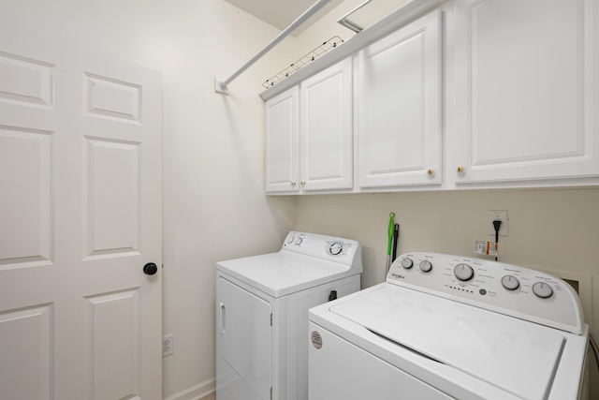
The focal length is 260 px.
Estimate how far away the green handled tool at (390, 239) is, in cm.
164.1
